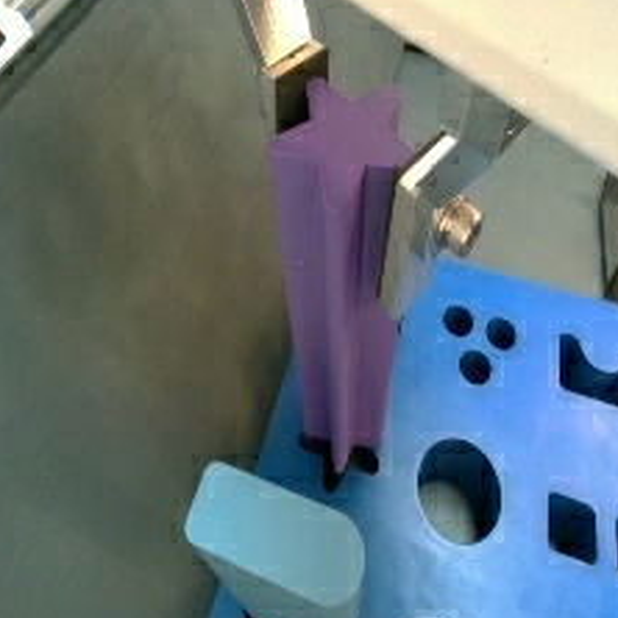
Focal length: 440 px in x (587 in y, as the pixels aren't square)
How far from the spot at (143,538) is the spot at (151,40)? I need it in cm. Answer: approx 22.0cm
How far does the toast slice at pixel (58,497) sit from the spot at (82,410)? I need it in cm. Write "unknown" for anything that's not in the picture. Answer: unknown
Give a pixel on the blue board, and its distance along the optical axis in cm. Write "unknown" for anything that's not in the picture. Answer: (524,438), 23.6cm
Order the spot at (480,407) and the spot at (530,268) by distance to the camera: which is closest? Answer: The spot at (480,407) is closer.
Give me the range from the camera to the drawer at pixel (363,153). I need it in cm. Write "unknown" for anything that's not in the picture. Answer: unknown
